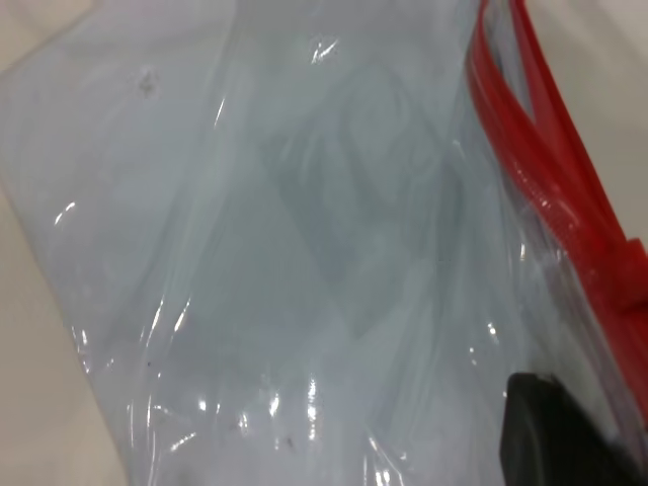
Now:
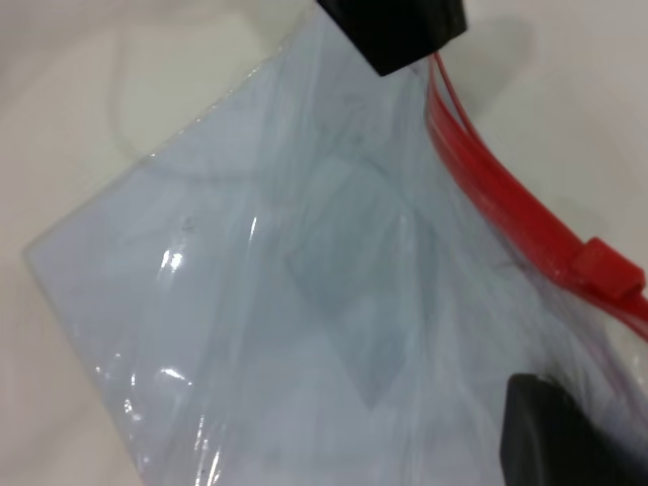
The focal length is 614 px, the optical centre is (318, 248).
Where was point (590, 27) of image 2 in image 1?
out of view
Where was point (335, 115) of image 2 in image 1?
out of view
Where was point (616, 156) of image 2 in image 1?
out of view
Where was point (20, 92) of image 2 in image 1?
out of view
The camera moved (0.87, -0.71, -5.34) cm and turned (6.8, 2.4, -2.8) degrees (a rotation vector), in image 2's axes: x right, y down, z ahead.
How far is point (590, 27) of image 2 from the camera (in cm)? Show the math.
Same point in image 1: out of view, so can't triangulate
Estimated depth ≈ 33.5 cm
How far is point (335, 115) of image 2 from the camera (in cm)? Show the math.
Same point in image 1: out of view, so can't triangulate
Estimated depth ≈ 33.0 cm
